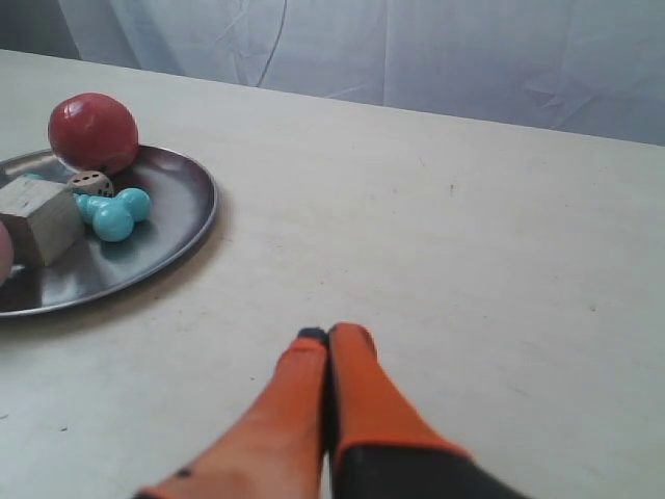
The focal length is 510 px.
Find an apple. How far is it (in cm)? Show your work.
Pixel: (94, 132)
Edge pixels: (86, 169), (102, 95)
Size in pixels = sqrt((102 - 86)**2 + (169 - 95)**2) = 76 px
True size ~ 7.4 cm
Depth = focal length * true size / size in pixels = 510 * 7.4 / 76 = 49.7 cm
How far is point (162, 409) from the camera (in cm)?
31.0
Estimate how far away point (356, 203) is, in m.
0.494
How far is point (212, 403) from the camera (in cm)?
31.3
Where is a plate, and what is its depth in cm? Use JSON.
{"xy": [94, 269], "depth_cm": 41.0}
